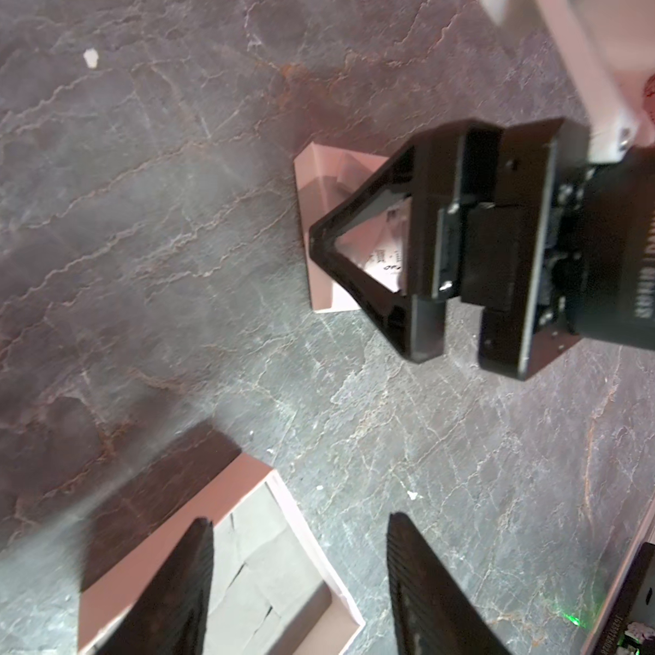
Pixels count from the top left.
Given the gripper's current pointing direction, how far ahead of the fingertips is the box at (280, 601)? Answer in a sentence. The remaining forward travel before the fingers are even with the box at (280, 601) is 0.028 metres.
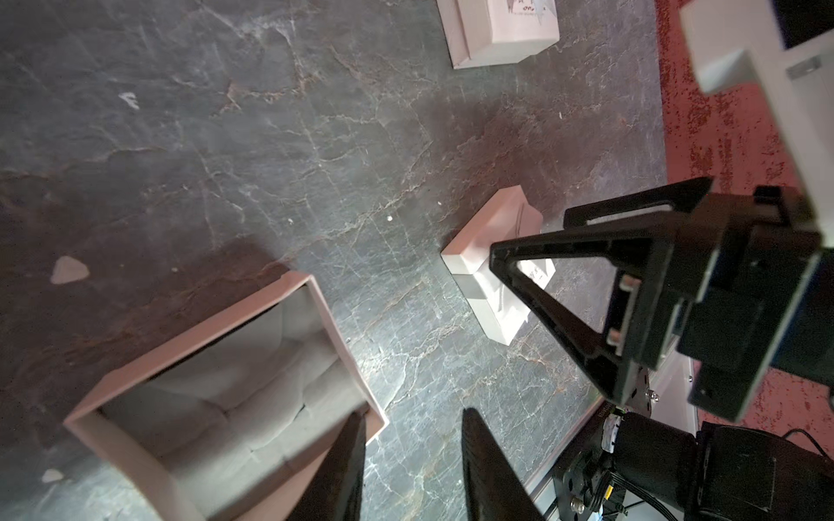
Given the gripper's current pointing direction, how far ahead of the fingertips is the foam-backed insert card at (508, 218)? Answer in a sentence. The remaining forward travel before the fingers are even with the foam-backed insert card at (508, 218) is 0.124 metres.
